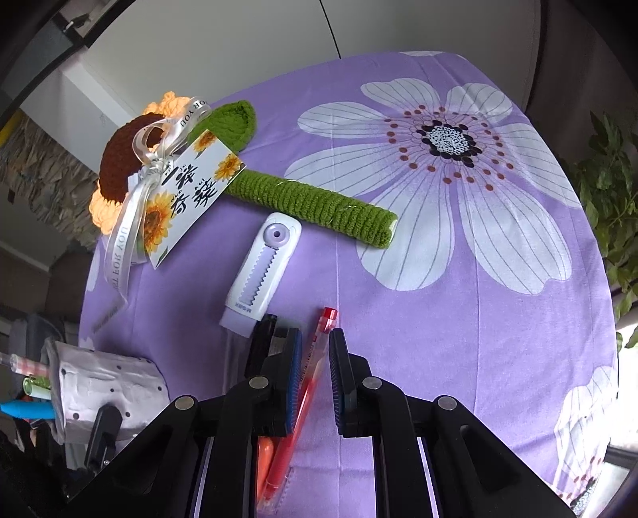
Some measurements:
In terms of depth, which comes first from the camera: the red pen near <314, 358> or point <252, 464>?
Point <252, 464>

Is the purple cloth near <458, 318> set back farther from the camera than point <442, 185>?
Nope

Give me the depth of point <136, 307>.
188 mm

Camera distance of point <148, 334>?
172 mm

From where this photo was taken, how far away is point <234, 367>?
140 mm

what depth is point <124, 372> at
122 mm

what is distance of point <480, 182> to the camera
133 mm

